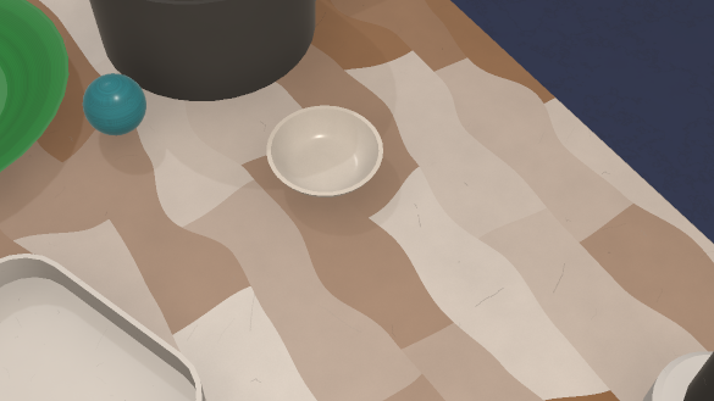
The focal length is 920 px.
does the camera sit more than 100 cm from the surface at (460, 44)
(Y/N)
N
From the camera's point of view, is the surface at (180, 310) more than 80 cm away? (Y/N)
N
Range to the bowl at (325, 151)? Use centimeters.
63.4 cm
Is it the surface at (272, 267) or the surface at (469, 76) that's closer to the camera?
the surface at (272, 267)
